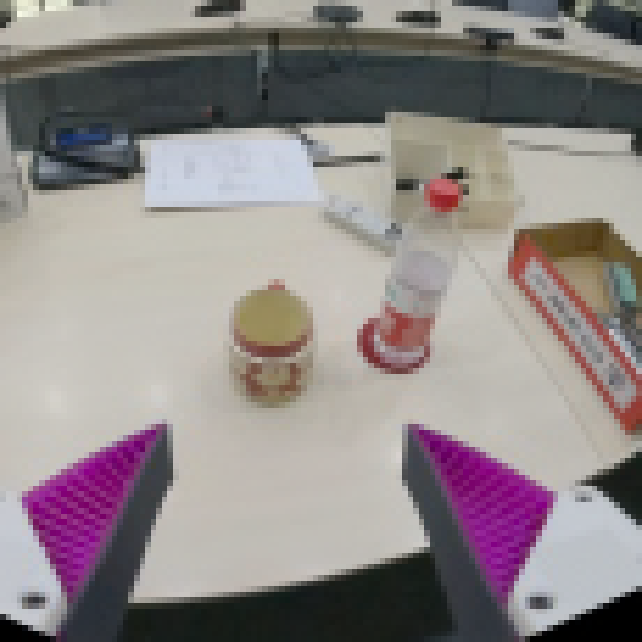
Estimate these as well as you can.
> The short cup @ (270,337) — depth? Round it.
I'd estimate 45 cm.
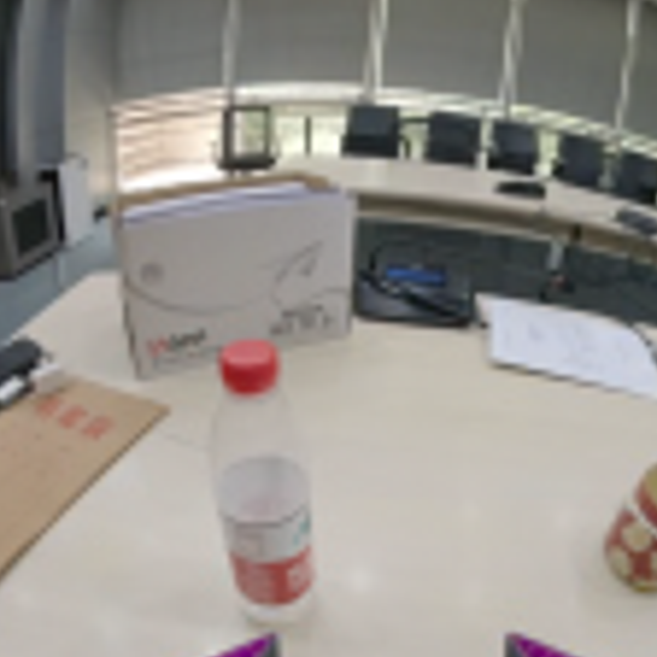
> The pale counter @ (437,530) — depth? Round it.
I'd estimate 44 cm.
